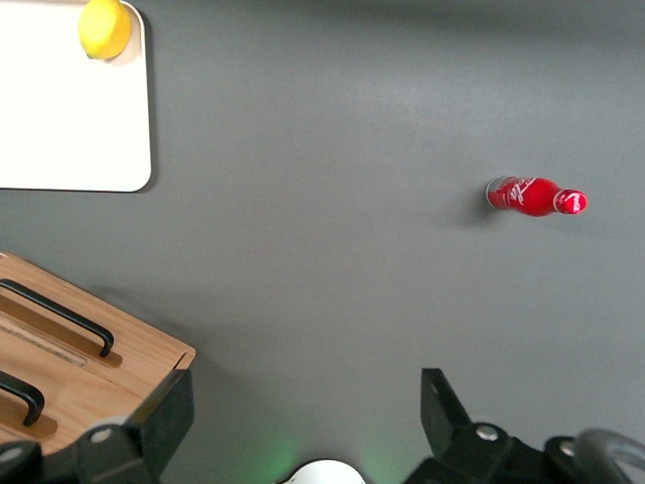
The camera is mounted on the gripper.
So how far away from us is the spot at (226, 206) in this picture (inches)? Close to 23.5 inches.
Give the depth of the spot at (244, 92) relative to the camera. (in inches) It's 22.4 inches away.
Now determine: the spot at (7, 263) or the spot at (506, 333), which is farther from the camera? I'd go with the spot at (506, 333).
Range to the spot at (132, 91) (inches)? Looks like 22.1 inches.
